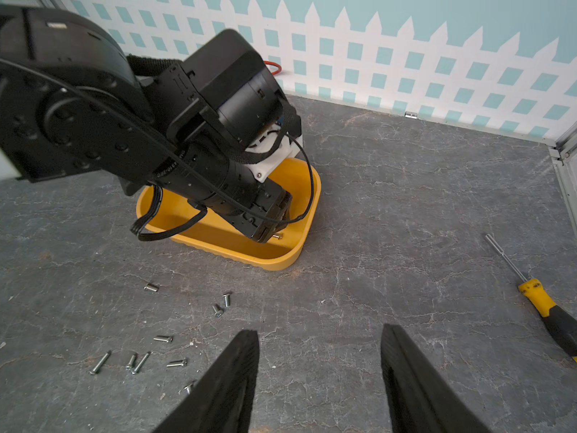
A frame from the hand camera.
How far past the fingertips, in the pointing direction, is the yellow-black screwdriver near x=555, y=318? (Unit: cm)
~16.3 centimeters
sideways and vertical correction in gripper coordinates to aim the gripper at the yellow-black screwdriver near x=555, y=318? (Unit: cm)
Right by 30.5 centimeters, down by 17.2 centimeters
